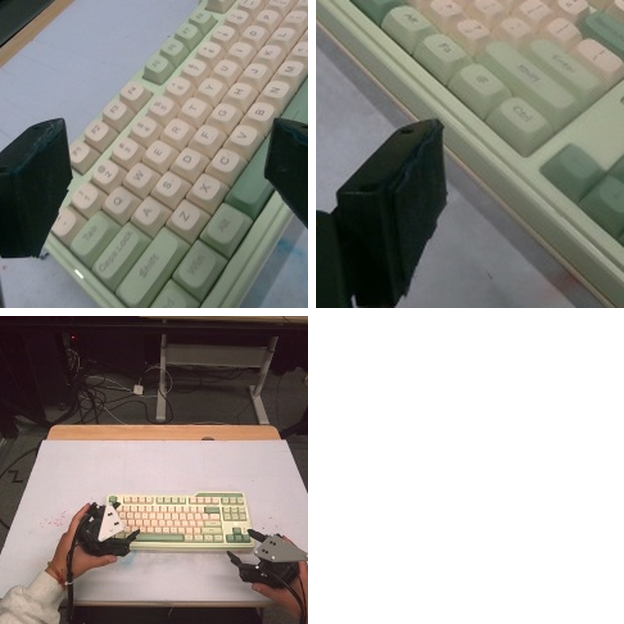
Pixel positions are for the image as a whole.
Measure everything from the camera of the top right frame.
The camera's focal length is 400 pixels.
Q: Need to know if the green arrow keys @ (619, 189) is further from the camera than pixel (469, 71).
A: No
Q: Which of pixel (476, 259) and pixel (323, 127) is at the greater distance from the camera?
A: Pixel (323, 127)
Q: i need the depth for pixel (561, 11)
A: 19.6 centimetres
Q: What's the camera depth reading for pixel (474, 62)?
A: 17.8 centimetres
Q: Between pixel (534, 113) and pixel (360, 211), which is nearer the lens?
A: Pixel (360, 211)
